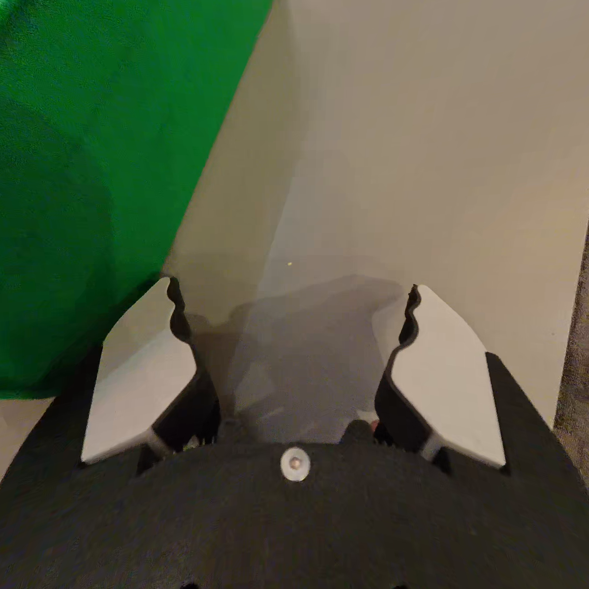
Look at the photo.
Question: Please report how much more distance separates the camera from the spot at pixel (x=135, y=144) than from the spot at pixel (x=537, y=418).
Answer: around 0.027 meters

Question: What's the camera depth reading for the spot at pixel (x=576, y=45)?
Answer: around 0.181 meters

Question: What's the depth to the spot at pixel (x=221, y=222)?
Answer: around 0.144 meters

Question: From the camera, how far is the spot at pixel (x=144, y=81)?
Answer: around 0.083 meters

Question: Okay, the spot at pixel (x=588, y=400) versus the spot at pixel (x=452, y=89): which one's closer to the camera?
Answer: the spot at pixel (x=452, y=89)

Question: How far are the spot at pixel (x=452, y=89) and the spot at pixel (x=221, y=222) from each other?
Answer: around 0.182 meters

